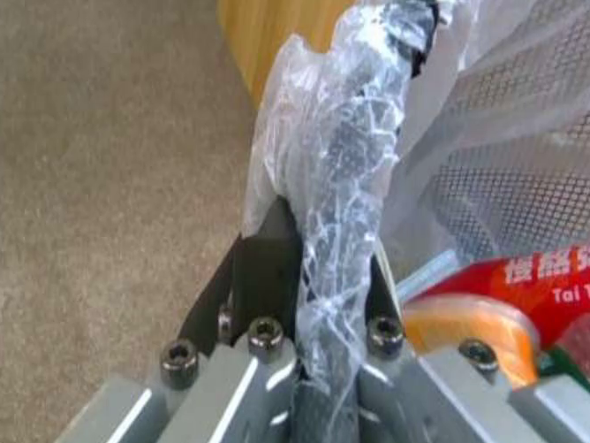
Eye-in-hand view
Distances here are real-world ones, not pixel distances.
distance from the point at 171,317 to the point at 72,338 = 0.108 m
depth to the point at 171,317 = 0.491 m
the point at 48,365 observed depth = 0.426 m
measured depth of the point at 228,38 = 0.783 m
the point at 72,338 or the point at 197,251 nearer camera = the point at 72,338
true distance the point at 197,251 to the point at 92,55 = 0.329 m
camera-to-point at 92,55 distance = 0.669 m
